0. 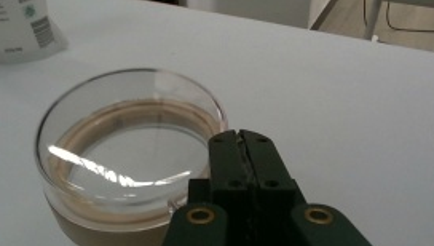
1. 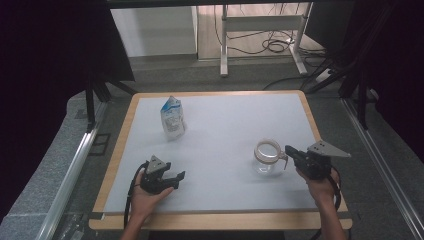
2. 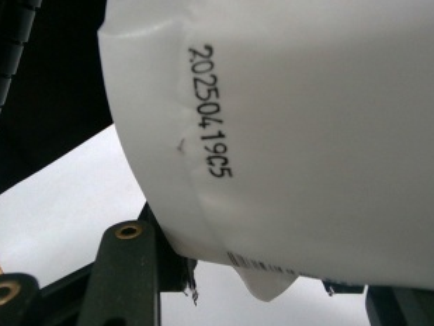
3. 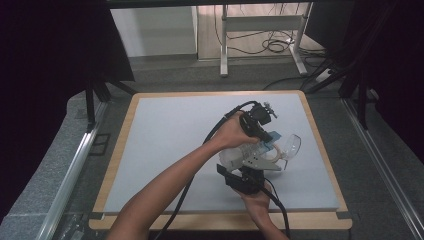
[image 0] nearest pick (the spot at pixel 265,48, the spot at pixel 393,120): the spot at pixel 393,120
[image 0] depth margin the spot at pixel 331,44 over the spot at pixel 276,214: 13.5 inches
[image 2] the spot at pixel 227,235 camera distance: 2.7 inches
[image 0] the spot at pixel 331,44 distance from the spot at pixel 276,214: 15.0 inches
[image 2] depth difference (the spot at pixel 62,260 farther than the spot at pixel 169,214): 7.2 inches
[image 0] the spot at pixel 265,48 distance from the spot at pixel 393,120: 6.7 inches
